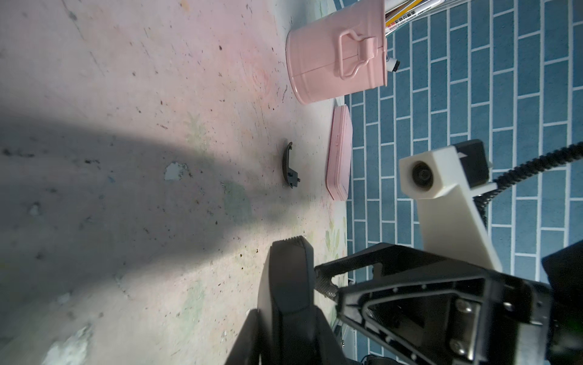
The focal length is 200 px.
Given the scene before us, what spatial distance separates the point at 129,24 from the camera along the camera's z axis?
105mm

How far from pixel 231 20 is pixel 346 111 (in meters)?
0.342

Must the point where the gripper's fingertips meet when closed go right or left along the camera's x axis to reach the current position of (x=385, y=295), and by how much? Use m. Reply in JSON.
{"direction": "right", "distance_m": 0.063}

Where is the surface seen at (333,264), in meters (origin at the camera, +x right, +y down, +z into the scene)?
(0.042, 0.056, 0.177)

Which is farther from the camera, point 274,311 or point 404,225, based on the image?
point 404,225

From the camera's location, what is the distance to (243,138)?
18.6cm

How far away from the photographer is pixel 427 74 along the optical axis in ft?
1.740

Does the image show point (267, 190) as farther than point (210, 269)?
Yes

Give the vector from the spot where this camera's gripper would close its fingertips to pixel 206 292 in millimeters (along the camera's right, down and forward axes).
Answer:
(-57, 16, 54)

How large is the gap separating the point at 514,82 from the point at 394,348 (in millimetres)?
651

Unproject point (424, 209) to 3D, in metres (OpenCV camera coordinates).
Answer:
(0.098, 0.009, 0.143)

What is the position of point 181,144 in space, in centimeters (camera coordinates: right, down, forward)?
(-6.6, -3.0, 13.1)

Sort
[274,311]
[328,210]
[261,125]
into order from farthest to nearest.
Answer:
[328,210], [261,125], [274,311]

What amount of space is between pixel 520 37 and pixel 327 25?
529 millimetres

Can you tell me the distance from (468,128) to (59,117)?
696mm

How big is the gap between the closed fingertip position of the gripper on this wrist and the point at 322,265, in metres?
0.091

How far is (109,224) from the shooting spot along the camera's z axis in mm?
98

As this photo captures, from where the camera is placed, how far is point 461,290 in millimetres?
108

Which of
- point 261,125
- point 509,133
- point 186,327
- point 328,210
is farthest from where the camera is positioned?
point 509,133

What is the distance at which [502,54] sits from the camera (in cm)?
46.1

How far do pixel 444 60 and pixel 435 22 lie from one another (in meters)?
0.092

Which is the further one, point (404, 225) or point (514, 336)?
point (404, 225)

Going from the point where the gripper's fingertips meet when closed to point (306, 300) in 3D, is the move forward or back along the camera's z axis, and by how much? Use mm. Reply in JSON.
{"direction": "back", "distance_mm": 28}

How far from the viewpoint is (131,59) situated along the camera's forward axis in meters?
0.106

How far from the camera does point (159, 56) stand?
4.66 inches

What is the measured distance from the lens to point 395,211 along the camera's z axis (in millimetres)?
593

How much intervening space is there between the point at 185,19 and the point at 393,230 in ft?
2.090
